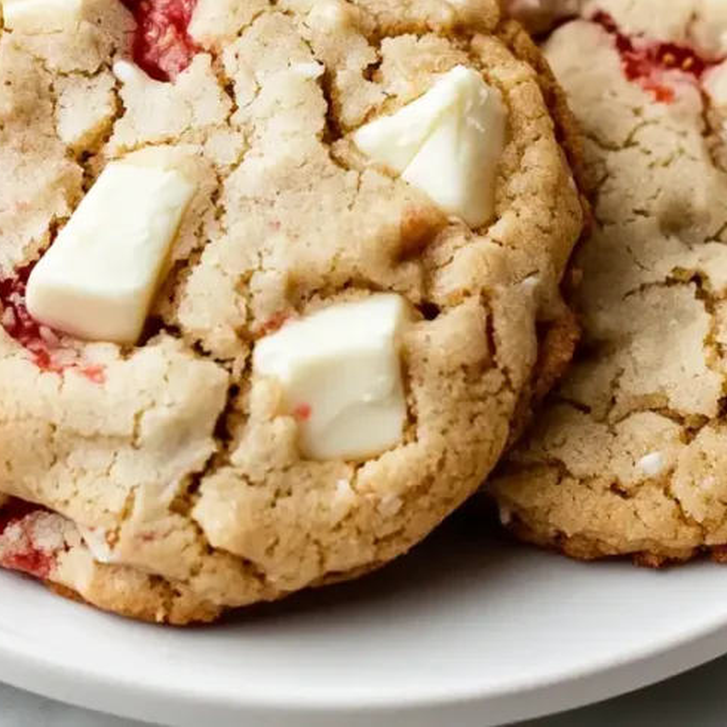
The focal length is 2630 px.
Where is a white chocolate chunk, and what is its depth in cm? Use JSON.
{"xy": [112, 254], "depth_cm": 26.7}
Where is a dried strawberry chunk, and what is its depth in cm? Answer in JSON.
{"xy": [168, 2], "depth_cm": 28.7}
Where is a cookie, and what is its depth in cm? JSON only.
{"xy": [175, 238], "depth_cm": 27.0}
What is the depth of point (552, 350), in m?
0.27
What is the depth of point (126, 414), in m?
0.26
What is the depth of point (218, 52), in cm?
28.2
